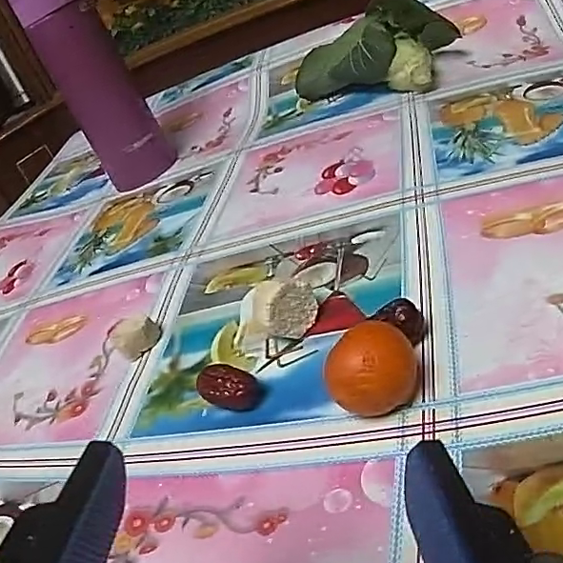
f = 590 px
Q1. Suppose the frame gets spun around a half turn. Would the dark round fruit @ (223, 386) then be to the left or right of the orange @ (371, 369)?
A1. Right

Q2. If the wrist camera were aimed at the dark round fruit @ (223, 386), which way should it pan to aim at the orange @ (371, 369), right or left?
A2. Right

